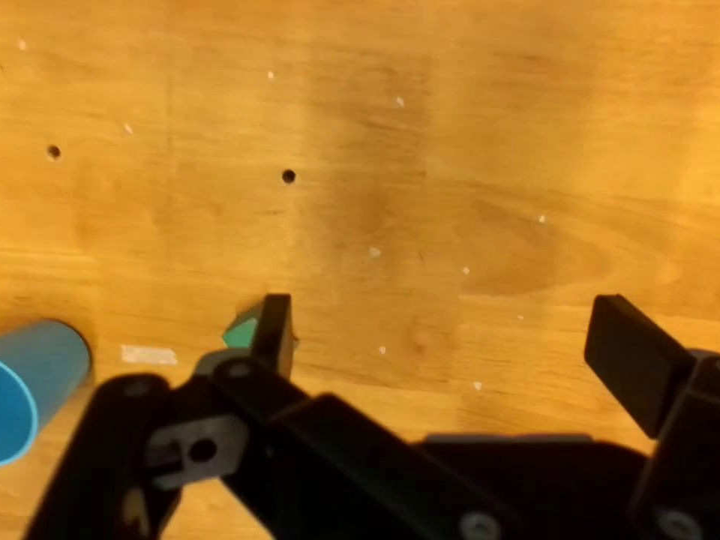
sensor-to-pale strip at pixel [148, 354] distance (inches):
16
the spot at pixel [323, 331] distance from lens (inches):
15
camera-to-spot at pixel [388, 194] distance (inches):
14
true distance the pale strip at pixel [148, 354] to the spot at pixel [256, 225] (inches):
5
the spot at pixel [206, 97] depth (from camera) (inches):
14
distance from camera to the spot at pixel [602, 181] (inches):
14
